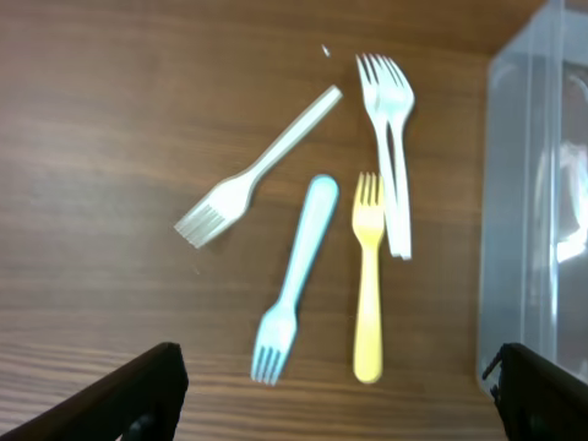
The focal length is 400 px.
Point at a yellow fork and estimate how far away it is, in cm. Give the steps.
Position in the image: (370, 208)
Opposite edges: (368, 174), (368, 382)
Size in pixels = 382 - 174 = 208 px
Actual size: about 16.2 cm
Distance = focal length * actual size / size in pixels = 400 * 16.2 / 208 = 31.2 cm
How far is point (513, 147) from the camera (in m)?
0.300
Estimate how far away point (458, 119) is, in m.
0.343
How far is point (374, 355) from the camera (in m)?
0.304
